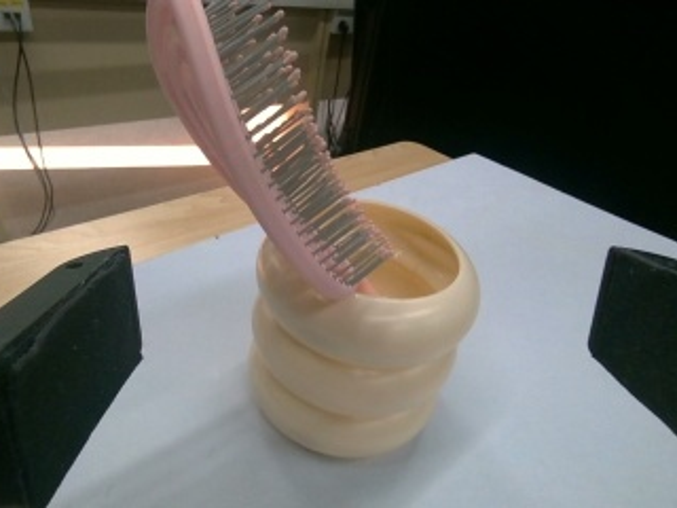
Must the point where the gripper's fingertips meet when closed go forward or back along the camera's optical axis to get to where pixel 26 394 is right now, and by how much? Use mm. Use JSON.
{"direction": "back", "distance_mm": 54}

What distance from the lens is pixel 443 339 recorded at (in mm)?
190

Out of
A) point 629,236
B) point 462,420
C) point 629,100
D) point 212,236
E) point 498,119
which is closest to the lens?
point 462,420

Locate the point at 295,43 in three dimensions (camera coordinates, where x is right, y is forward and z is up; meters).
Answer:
(-0.157, 1.639, 0.756)

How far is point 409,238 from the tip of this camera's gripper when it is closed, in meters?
0.137

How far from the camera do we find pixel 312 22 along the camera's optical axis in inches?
64.57

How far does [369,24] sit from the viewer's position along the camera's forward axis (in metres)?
1.389

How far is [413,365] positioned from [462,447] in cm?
9.0

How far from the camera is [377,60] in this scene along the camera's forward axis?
140.8 cm

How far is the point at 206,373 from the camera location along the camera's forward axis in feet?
0.853

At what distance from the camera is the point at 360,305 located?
0.178m

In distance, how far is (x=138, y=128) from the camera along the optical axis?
1531mm

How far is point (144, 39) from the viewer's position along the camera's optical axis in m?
1.291

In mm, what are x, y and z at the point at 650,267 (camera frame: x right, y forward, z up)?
(55, 83, -2)

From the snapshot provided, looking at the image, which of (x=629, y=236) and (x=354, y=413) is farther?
(x=629, y=236)

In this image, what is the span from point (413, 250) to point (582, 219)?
1.096 feet

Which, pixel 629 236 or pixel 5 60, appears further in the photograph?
pixel 5 60

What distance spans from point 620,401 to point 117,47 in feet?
4.645

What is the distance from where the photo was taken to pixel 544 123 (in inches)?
42.75

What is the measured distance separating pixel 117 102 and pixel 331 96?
846mm

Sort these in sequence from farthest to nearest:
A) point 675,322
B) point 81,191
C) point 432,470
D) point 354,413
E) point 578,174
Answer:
point 81,191 > point 578,174 > point 432,470 > point 354,413 > point 675,322

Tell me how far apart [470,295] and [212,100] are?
0.136 metres

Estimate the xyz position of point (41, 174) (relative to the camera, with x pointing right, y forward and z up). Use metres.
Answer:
(-0.897, 1.332, 0.239)

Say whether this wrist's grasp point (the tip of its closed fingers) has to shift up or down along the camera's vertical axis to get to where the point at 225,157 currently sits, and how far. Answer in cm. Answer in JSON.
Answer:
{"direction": "up", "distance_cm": 2.7}

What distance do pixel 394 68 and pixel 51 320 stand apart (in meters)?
1.452

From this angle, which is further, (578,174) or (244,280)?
(578,174)

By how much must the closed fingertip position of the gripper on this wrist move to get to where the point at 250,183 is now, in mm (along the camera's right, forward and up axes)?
(-28, 10, 21)
